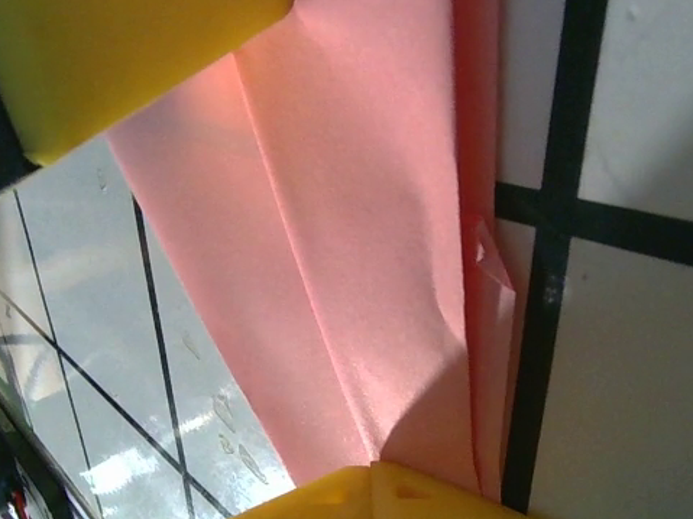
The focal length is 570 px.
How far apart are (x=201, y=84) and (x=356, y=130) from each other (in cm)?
3.8

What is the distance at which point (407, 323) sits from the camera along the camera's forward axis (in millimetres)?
77

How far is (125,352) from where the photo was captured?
169 mm

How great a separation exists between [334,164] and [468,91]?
0.075 feet

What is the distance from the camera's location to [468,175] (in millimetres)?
64

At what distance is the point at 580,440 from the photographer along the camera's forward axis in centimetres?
6.3

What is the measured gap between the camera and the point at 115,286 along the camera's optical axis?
159 millimetres

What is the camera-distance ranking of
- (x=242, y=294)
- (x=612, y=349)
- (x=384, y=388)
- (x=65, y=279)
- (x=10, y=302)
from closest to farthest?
(x=612, y=349)
(x=384, y=388)
(x=242, y=294)
(x=65, y=279)
(x=10, y=302)

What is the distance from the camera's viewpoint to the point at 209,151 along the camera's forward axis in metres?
0.103

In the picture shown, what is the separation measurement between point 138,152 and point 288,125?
0.055 m

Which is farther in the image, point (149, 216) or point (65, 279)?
point (65, 279)

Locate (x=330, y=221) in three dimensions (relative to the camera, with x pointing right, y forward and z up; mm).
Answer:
(-2, 82, 5)

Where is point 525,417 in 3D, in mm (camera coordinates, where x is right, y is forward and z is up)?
(22, 68, -19)

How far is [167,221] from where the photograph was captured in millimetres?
122

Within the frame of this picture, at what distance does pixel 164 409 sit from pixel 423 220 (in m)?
0.118

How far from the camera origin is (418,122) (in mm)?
66

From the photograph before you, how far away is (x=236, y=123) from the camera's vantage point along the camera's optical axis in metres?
0.095

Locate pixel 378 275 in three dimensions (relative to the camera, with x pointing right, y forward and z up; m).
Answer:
(0.004, 0.078, -0.002)

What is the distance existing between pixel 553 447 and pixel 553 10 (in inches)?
1.86

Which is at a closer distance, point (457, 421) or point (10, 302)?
point (457, 421)

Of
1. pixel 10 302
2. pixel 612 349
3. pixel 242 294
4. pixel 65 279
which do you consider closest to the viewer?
pixel 612 349

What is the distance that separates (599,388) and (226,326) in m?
0.076

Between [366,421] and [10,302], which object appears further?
[10,302]
